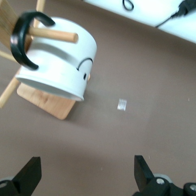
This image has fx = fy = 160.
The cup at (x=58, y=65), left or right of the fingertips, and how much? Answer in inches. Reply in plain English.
Relative to the jaws, the side-to-side position of the cup at (x=58, y=65) is 1.4 in left.

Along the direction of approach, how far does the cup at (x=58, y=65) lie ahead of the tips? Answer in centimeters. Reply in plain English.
Along where the gripper points, the separation between its tips and the cup at (x=58, y=65) is 2.9 cm.

